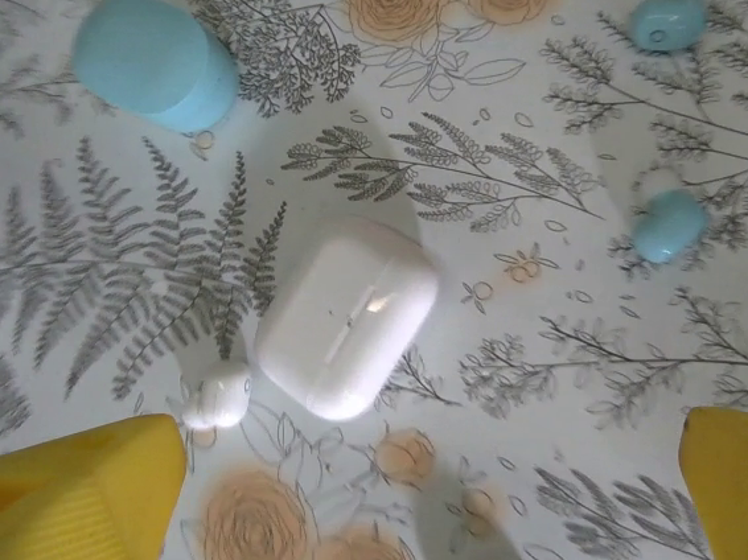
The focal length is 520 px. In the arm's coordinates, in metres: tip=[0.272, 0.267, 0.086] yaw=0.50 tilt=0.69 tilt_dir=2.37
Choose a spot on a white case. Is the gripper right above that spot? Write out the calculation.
White case: pixel (346, 337)
Spot straight below the gripper: (485, 404)
Gap right in the image ~ -0.038 m
Gap up in the image ~ 0.021 m
Image right, in the arm's axes = (cos(yaw), sin(yaw)) = (cos(0.50), sin(0.50)) = (0.878, 0.479)
Image up, in the arm's axes = (-sin(yaw), cos(yaw)) = (-0.479, 0.878)
Move = gap right * image right + gap up * image up = -0.038 * (0.878, 0.479) + 0.021 * (-0.479, 0.878) = (-0.043, 0.000) m
Target = tip + move = (0.272, 0.267) + (-0.043, 0.000) = (0.229, 0.267) m
Distance to move = sqrt((-0.043)**2 + 0.000**2) = 0.043 m
Lined up (within 0.02 m)? 0.043 >= 0.02, so no
